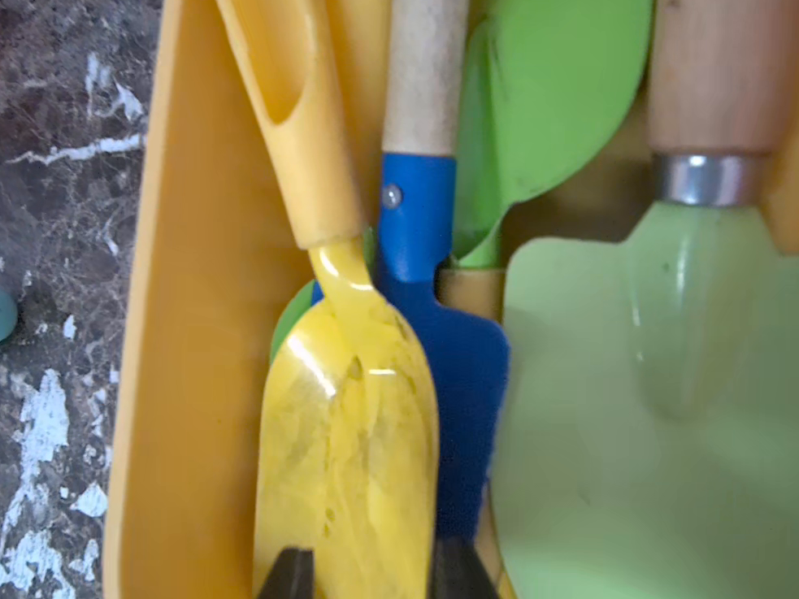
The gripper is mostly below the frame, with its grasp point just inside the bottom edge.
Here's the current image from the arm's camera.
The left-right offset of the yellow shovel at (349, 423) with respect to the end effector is 0.004 metres to the left.
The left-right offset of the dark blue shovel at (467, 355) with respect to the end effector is 0.021 metres to the right.
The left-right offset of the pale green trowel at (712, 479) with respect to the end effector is 0.067 metres to the right.
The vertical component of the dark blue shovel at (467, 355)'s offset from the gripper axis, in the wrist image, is 0.021 metres up.
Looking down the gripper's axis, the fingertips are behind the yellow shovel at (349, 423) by 0.042 metres.
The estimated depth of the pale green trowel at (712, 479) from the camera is 0.105 metres.
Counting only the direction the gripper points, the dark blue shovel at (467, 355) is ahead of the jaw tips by 0.033 metres.
